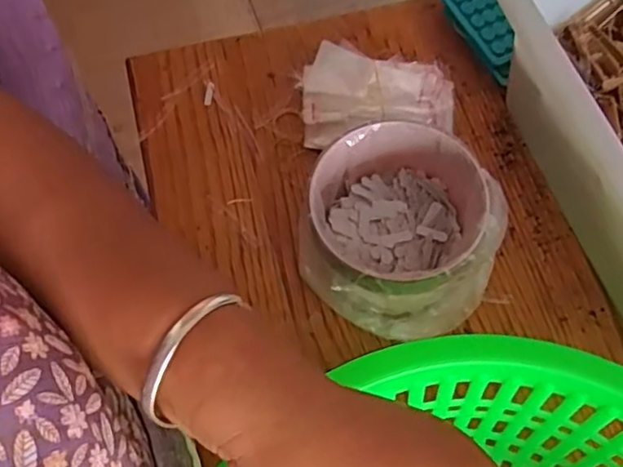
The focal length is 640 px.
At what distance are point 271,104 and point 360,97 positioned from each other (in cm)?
8.0

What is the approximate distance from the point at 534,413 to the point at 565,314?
0.388 ft

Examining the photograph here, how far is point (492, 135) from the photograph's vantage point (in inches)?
20.40

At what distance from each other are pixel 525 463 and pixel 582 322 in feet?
0.370

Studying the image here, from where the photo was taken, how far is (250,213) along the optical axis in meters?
0.495

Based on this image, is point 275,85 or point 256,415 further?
point 275,85

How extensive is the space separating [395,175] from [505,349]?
0.573 ft

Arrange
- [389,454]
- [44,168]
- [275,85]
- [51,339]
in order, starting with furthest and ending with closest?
[275,85] → [44,168] → [51,339] → [389,454]

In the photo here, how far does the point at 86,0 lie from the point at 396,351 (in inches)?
45.58

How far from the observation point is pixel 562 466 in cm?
39.6

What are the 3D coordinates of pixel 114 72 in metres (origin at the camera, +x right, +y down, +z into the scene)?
(-0.385, -0.315, 1.257)

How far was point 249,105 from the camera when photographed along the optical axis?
532 mm

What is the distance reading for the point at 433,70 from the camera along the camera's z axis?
1.666 ft

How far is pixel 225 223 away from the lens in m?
0.491

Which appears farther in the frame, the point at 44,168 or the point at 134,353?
the point at 44,168

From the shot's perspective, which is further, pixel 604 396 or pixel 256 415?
pixel 604 396

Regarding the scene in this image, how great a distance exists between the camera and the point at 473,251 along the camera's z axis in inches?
15.50

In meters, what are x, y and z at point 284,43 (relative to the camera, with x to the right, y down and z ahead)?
(-0.023, -0.162, 0.550)

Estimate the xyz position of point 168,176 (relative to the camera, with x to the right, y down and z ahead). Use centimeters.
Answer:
(-11.4, -4.5, 51.4)

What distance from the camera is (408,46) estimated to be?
55.2 centimetres

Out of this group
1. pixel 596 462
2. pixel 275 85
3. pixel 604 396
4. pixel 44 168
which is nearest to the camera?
pixel 44 168

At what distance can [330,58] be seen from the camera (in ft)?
1.668

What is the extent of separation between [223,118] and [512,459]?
0.333 m
